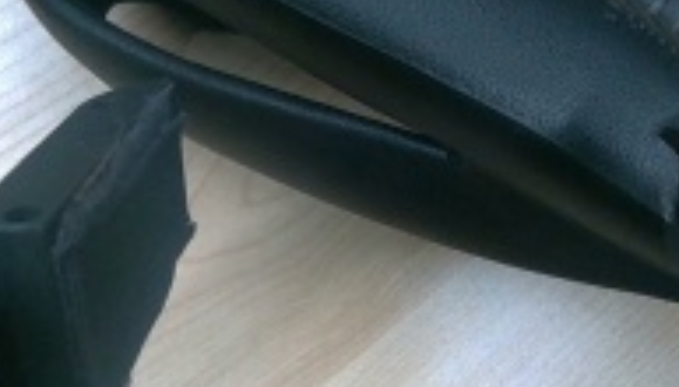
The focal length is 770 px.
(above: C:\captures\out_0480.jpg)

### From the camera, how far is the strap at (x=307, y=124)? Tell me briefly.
The camera depth at the strap at (x=307, y=124) is 5.5 inches.

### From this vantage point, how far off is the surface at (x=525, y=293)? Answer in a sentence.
In camera coordinates, the surface at (x=525, y=293) has a depth of 7.6 inches.

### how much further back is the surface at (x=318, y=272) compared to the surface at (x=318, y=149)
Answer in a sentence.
Compared with the surface at (x=318, y=149), the surface at (x=318, y=272) is farther from the lens by 1.9 inches.

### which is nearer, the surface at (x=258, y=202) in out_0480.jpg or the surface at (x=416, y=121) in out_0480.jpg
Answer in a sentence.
Looking at the surface at (x=258, y=202) in out_0480.jpg and the surface at (x=416, y=121) in out_0480.jpg, the camera sits closer to the surface at (x=416, y=121) in out_0480.jpg.

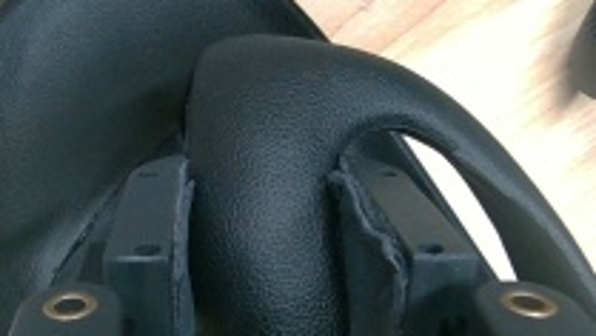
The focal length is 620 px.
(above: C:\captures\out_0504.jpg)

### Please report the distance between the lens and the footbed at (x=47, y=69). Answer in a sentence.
The estimated depth of the footbed at (x=47, y=69) from the camera is 5.6 inches.

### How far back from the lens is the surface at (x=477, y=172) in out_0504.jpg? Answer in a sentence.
Looking through the camera, the surface at (x=477, y=172) in out_0504.jpg is about 4.8 inches away.

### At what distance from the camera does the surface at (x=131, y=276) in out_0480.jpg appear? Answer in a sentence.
Along the camera's viewing axis, the surface at (x=131, y=276) in out_0480.jpg is 3.5 inches out.

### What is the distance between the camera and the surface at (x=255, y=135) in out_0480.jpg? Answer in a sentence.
The surface at (x=255, y=135) in out_0480.jpg lies at roughly 5.8 inches from the camera.

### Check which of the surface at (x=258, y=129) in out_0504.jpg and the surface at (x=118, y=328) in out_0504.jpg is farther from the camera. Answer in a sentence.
Comparing the surface at (x=118, y=328) in out_0504.jpg and the surface at (x=258, y=129) in out_0504.jpg, the more distant object is the surface at (x=258, y=129) in out_0504.jpg.

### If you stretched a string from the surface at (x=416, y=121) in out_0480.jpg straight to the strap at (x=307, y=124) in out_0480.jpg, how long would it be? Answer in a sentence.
Between the surface at (x=416, y=121) in out_0480.jpg and the strap at (x=307, y=124) in out_0480.jpg, the distance is 0.9 inches.

